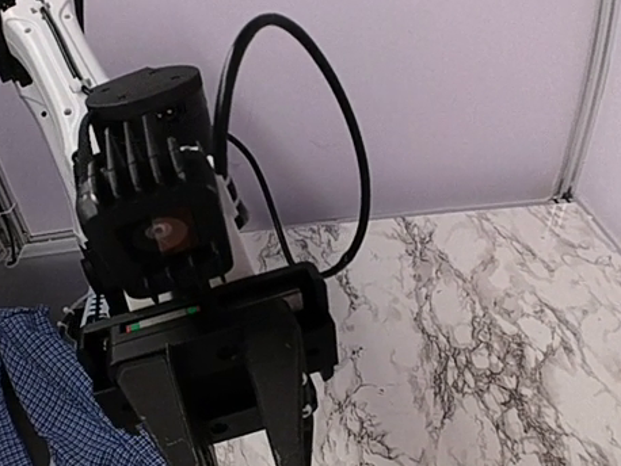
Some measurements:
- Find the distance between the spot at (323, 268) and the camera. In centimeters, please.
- It's 65.1 cm away.
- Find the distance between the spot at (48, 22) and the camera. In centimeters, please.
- It's 31.7 cm away.
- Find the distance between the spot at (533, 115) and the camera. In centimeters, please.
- It's 75.4 cm away.
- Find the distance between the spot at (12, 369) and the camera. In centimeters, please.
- It's 43.2 cm away.
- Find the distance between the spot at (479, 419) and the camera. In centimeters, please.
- It's 45.6 cm away.
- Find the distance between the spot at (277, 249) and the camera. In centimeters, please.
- It's 68.8 cm away.
